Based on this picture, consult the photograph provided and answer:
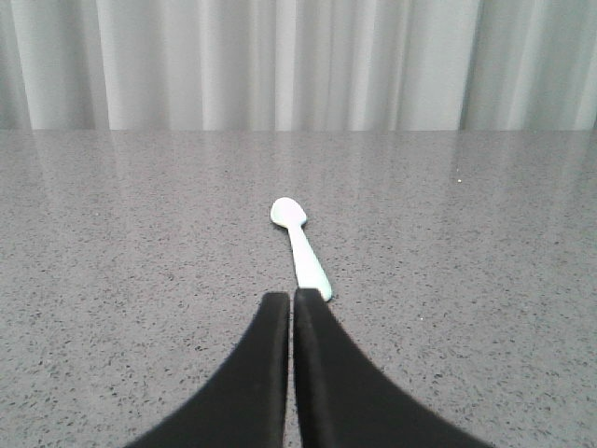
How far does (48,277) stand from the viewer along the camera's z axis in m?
0.34

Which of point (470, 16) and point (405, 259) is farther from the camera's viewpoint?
point (470, 16)

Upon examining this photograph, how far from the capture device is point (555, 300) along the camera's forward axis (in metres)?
0.33

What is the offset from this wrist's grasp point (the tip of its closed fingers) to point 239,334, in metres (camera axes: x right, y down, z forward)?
(-0.031, 0.051, 0.170)

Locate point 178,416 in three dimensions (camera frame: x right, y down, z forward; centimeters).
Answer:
(-1.6, 3.0, 6.7)

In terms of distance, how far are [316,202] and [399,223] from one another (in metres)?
0.09

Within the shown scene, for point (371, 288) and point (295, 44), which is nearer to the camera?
point (371, 288)

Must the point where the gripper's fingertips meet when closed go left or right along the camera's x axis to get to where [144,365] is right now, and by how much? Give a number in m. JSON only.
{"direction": "left", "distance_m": 0.082}

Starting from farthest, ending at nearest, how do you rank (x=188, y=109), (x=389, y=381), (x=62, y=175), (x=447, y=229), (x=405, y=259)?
(x=188, y=109), (x=62, y=175), (x=447, y=229), (x=405, y=259), (x=389, y=381)

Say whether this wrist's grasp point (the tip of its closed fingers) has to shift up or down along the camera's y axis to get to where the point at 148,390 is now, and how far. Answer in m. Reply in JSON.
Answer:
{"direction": "down", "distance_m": 0.068}

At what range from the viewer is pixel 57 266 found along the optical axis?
359 millimetres

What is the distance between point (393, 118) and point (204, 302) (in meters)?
0.59

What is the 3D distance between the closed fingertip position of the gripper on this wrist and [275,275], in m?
0.23

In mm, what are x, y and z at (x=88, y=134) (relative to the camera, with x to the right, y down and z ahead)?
(-302, -106, 703)

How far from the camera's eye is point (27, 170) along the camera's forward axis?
55.6 centimetres

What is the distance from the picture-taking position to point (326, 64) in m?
0.78

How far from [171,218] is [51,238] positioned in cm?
10.1

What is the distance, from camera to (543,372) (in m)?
0.27

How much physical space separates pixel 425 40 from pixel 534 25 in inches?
6.51

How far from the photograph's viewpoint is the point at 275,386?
0.250 ft

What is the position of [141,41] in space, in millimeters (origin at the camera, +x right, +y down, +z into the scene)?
(-231, -257, 731)

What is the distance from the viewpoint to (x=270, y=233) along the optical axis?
0.42m

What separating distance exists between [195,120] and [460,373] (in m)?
0.62

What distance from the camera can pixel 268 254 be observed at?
1.259ft

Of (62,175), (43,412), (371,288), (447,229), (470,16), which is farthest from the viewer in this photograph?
(470,16)

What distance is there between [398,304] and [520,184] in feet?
1.02

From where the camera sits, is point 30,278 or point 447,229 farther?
point 447,229
